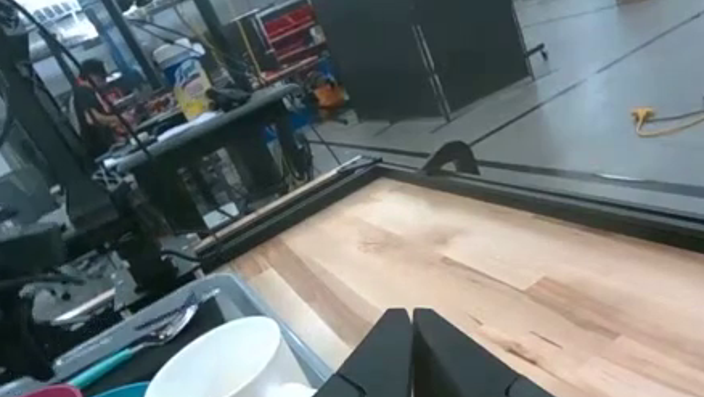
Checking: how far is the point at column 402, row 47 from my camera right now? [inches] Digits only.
147.3

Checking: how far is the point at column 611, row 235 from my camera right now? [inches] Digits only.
16.8

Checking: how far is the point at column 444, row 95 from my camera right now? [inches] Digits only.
147.1

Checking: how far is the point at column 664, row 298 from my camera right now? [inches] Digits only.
13.2

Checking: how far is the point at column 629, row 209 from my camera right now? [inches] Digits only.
17.0

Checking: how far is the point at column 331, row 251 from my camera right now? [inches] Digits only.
25.0

